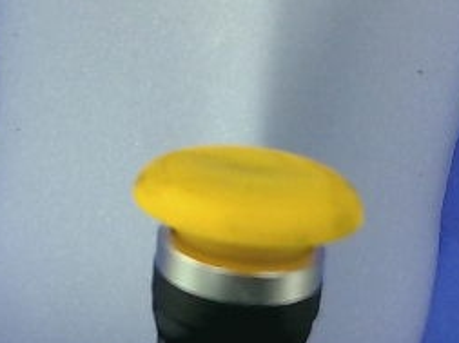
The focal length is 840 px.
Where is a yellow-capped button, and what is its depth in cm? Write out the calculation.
Pixel: (247, 209)
Edge pixels: (142, 207), (361, 207)
Span in pixels = 361 - 142 = 219 px
Real span: about 3.9 cm
Distance from the camera = focal length * real span / span in pixels = 840 * 3.9 / 219 = 15.0 cm
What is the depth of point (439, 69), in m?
0.29
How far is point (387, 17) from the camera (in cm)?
28.9
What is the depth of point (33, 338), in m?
0.31
